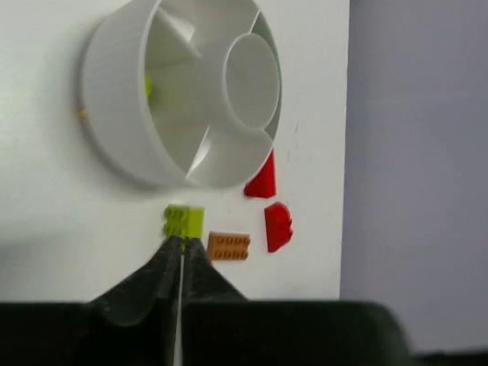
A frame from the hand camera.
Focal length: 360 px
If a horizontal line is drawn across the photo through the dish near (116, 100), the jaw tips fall below it.
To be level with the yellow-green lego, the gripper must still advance 0.12 m.
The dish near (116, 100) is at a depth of 0.22 m.
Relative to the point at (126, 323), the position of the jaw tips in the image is higher.
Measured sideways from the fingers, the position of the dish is 0.05 m to the left.
